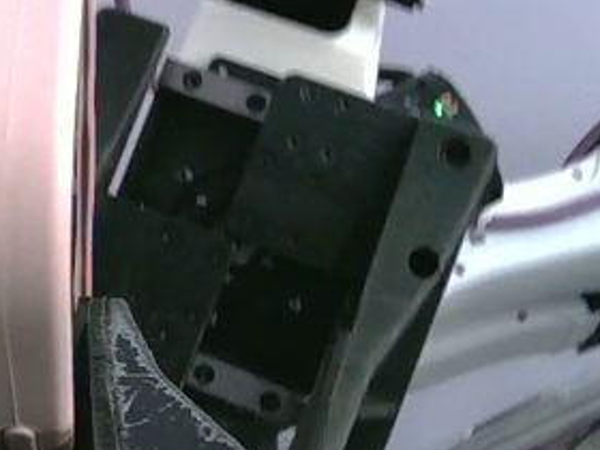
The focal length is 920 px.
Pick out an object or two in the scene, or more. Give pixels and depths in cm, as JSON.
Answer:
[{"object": "pink phone case", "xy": [13, 131], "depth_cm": 7.3}]

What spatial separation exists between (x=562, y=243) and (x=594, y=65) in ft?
1.173

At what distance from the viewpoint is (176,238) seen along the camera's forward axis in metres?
0.252

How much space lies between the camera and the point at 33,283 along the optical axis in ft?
0.252

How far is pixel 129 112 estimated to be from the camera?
24.4 centimetres

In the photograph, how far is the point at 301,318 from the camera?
262 mm

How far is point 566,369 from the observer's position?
86.4 centimetres

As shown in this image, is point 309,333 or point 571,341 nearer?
point 309,333

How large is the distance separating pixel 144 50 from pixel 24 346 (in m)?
0.181

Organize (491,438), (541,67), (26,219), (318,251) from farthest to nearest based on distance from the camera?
(491,438), (541,67), (318,251), (26,219)

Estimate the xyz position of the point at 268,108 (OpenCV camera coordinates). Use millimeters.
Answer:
(-9, -32, 259)

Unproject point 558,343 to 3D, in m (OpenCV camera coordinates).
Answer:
(0.137, 0.064, 0.556)

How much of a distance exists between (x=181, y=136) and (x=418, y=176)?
6.8cm

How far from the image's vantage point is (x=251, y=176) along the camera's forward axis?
10.13 inches

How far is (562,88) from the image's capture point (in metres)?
0.787

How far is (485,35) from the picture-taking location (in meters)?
0.773

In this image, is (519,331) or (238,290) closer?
(238,290)

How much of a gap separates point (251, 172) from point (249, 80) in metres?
0.032
